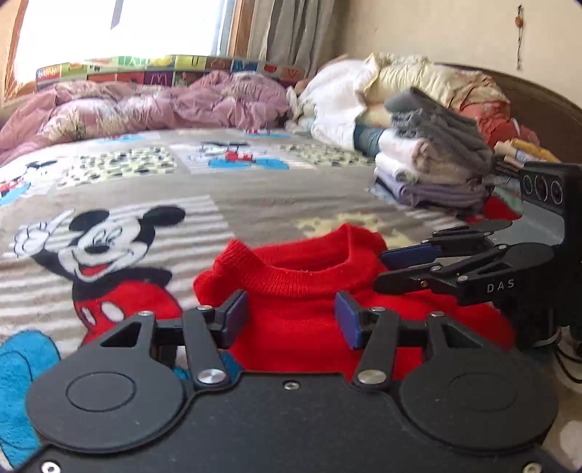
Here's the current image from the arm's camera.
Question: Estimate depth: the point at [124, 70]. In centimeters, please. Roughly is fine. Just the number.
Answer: 106

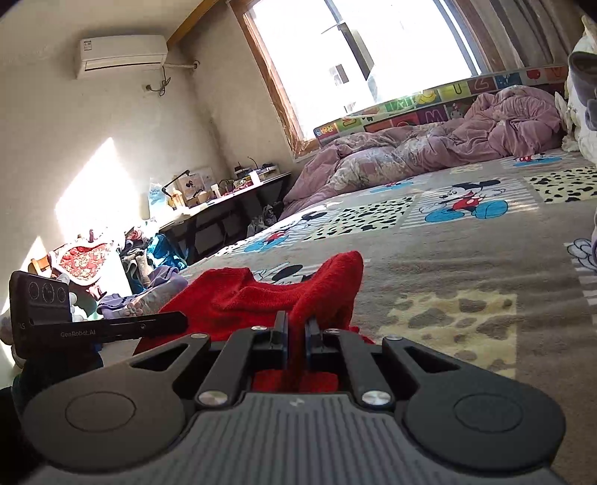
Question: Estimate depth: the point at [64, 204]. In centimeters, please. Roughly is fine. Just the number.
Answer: 133

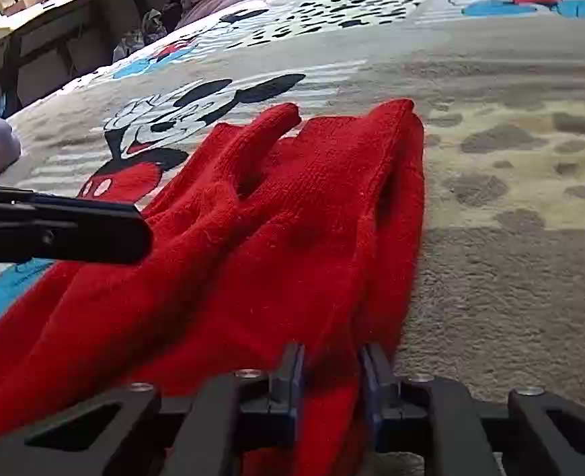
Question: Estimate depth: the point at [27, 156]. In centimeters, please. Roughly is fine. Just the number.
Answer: 52

